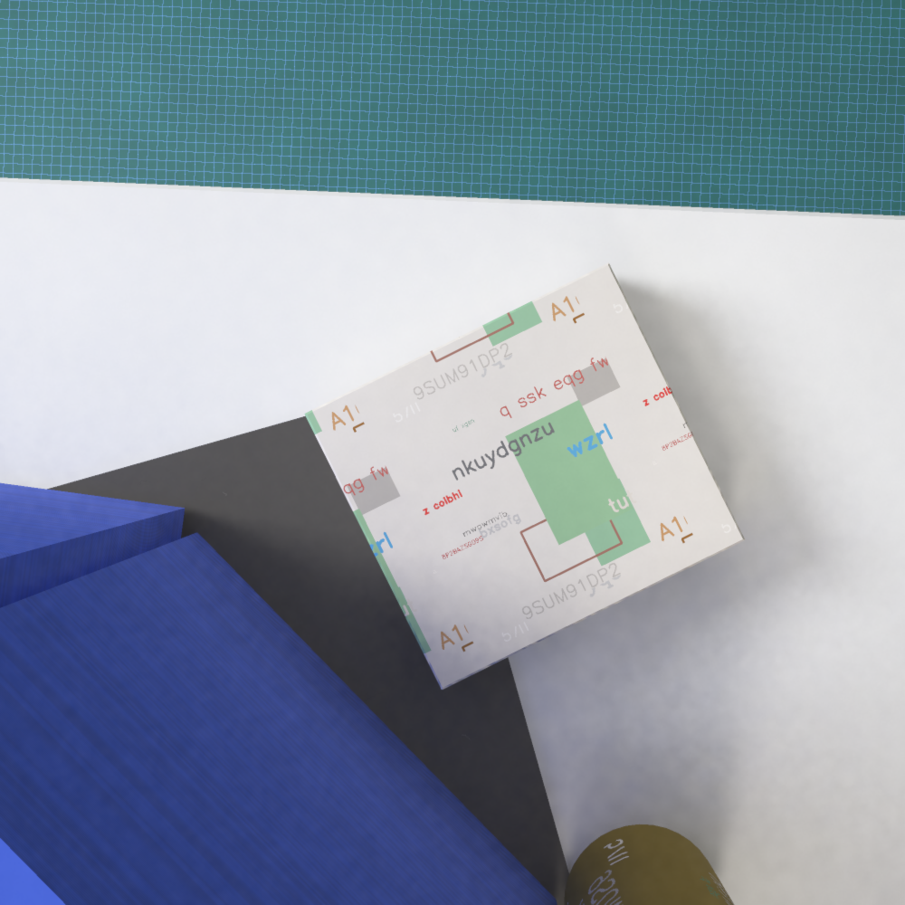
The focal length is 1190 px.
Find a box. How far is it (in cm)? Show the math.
Position in the image: (525, 476)
Opposite edges: (373, 551), (676, 401)
Size in pixels = sqrt((676 - 373)^2 + (551 - 401)^2) = 338 px
True size: about 12.4 cm
Depth = focal length * true size / size in pixels = 1190 * 12.4 / 338 = 43.7 cm
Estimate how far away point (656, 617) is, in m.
0.468
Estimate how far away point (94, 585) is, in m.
0.322
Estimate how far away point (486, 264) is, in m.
0.465
